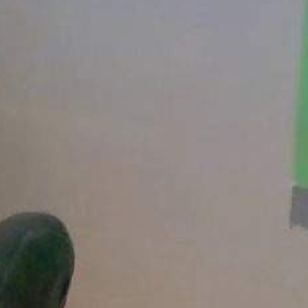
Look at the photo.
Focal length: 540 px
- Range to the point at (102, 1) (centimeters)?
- Approximately 53.9 centimeters.
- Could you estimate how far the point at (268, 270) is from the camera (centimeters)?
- The point at (268, 270) sits about 55.4 centimeters away.
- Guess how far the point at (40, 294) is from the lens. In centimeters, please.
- The depth is 8.6 centimeters.
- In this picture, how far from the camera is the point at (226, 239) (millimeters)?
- 571 millimeters or so.
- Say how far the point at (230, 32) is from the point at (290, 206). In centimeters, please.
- 17.0 centimeters or so.
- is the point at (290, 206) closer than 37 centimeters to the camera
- no
